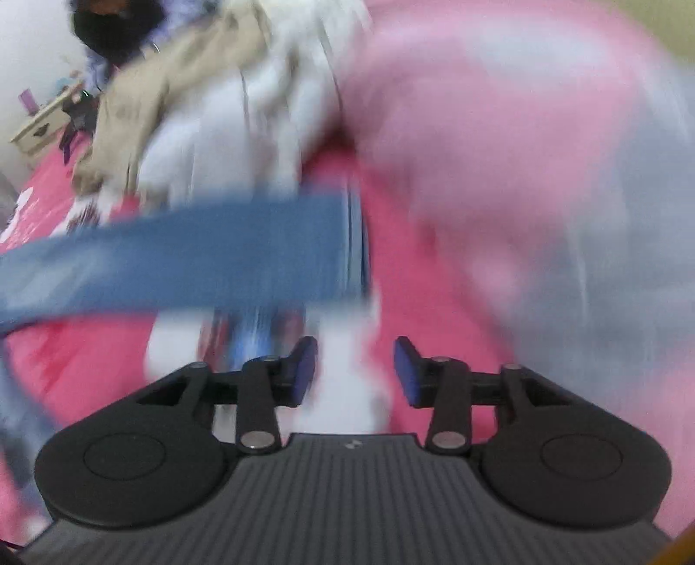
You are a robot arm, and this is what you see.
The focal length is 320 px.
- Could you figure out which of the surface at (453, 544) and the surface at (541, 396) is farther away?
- The surface at (541, 396) is the more distant one.
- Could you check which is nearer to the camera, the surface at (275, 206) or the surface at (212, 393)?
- The surface at (212, 393), by the look of it.
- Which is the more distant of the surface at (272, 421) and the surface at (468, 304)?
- The surface at (468, 304) is further away.
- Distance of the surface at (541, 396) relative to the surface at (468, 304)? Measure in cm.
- Best guess: 18.6 cm.
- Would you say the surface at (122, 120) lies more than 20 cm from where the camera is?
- Yes.
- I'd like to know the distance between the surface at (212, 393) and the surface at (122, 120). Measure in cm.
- 51.5 cm
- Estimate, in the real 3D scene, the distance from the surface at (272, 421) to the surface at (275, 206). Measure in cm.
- Roughly 27.7 cm in a straight line.
